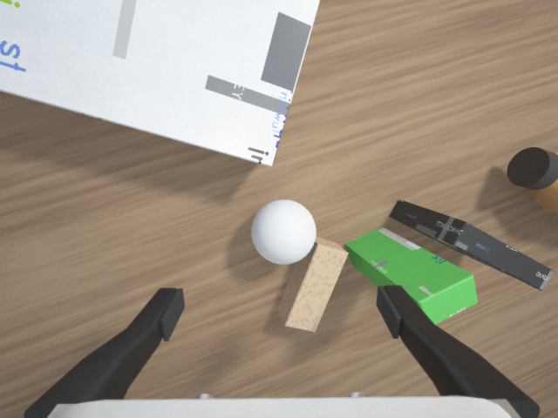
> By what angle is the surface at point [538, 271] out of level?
about 0°
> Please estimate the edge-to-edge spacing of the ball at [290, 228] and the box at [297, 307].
about 5mm
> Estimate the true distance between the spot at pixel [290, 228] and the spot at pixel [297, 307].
about 68mm
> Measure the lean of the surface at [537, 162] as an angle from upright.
about 0°
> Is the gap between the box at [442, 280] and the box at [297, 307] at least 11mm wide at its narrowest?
no
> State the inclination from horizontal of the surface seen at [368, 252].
about 90°
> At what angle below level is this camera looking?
about 71°
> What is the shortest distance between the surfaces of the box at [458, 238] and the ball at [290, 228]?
about 70mm
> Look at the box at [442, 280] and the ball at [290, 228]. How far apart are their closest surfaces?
about 37mm
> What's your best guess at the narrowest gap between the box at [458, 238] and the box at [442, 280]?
about 10mm
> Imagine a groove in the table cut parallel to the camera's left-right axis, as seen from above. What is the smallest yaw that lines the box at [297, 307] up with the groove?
about 69°
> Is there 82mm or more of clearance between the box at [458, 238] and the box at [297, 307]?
no
